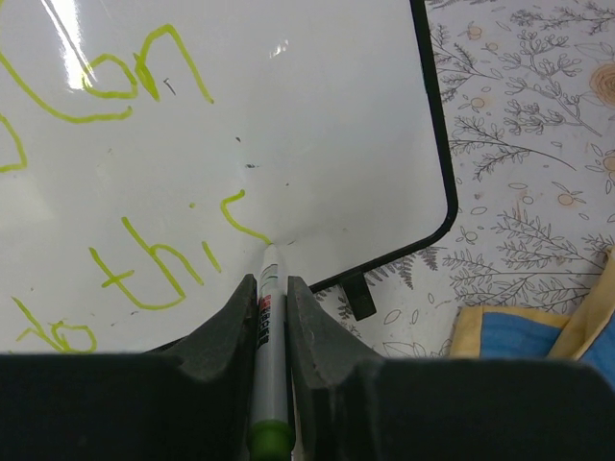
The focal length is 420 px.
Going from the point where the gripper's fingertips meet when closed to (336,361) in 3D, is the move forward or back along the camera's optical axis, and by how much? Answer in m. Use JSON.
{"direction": "back", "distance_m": 0.072}

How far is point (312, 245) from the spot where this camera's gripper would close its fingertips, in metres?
0.07

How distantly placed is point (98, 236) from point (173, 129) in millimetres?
64

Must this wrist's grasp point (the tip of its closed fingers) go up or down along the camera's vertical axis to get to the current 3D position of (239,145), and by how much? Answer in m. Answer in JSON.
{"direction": "up", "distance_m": 0.057}

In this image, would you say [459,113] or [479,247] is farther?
[459,113]

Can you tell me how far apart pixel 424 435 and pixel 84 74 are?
0.569 feet

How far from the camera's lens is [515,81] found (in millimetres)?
312

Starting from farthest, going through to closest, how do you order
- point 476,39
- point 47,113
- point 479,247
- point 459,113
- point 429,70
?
1. point 476,39
2. point 459,113
3. point 479,247
4. point 429,70
5. point 47,113

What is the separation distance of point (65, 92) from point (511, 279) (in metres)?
0.25

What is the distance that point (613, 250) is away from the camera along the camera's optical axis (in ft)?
0.81

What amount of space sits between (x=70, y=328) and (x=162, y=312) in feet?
0.16

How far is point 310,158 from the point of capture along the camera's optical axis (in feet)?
0.63

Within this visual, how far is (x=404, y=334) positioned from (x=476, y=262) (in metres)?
0.06

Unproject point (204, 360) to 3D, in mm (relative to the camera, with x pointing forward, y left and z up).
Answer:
(75, 19, -24)

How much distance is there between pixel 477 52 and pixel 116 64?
0.27 m

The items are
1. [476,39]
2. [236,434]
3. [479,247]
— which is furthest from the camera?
[476,39]

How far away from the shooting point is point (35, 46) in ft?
0.48

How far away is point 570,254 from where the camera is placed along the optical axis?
26.0cm

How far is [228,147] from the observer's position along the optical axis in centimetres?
18.1

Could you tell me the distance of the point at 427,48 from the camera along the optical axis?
0.18 metres

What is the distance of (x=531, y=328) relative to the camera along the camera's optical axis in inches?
9.23

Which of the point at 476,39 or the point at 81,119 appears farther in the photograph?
the point at 476,39

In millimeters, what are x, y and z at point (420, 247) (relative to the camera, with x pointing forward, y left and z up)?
(224, -59, -9)

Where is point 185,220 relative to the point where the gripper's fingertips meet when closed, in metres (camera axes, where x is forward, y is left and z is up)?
(0.045, 0.046, 0.025)

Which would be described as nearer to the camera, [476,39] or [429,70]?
[429,70]

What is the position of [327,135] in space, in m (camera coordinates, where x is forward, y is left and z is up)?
(0.189, -0.008, 0.042)

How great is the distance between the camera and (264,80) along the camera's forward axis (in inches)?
6.72
